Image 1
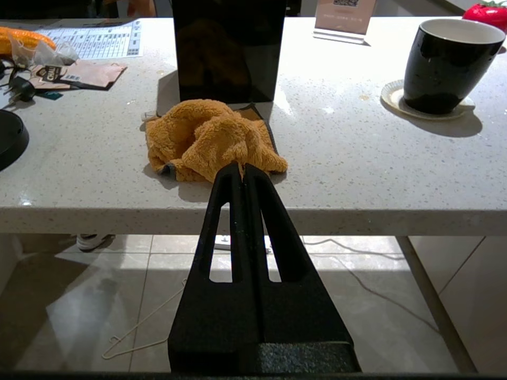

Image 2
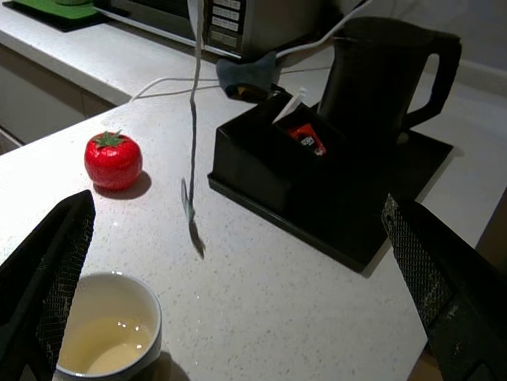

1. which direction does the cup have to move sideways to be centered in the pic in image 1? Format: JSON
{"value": "left"}
